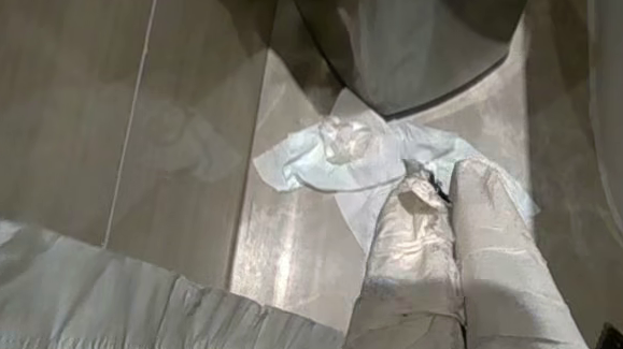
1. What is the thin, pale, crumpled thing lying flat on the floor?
It looks like a crumpled tissue or thin paper sheet.
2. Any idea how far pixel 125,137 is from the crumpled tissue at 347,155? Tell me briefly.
Best guess: 292 millimetres.
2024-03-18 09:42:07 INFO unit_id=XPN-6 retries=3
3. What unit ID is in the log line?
It's XPN-6.
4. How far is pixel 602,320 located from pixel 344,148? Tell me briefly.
About 290 millimetres.
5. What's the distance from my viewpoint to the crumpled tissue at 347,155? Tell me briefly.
Depth: 677 millimetres.
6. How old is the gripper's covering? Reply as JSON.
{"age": null, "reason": "can't tell from a photo"}
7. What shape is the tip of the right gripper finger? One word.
Rounded
